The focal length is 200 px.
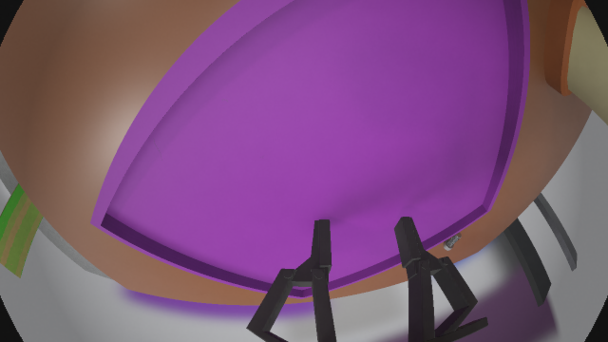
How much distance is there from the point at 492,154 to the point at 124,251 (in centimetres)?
32.1

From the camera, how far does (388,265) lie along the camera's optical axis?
0.197 metres

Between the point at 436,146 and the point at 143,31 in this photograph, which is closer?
the point at 143,31

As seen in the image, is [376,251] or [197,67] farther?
[376,251]

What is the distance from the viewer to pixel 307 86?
62mm

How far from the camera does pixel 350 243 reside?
0.149 m

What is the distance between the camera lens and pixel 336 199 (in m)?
0.106

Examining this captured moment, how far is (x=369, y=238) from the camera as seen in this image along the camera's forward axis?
15.0 centimetres

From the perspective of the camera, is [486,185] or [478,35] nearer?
[478,35]

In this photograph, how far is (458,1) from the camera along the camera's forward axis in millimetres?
41

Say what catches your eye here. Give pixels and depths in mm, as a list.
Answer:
- bolt [450,241]: 211 mm
- tray [321,136]: 77 mm

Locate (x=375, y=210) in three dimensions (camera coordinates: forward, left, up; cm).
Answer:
(12.1, -4.5, -2.5)

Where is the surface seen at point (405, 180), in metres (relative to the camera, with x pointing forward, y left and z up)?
(0.105, -0.057, -0.005)

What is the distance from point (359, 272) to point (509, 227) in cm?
165.9

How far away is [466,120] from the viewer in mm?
80

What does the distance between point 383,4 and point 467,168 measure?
0.399 feet

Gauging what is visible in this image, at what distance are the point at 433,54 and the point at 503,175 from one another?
0.443 ft

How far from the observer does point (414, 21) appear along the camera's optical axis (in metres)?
0.048
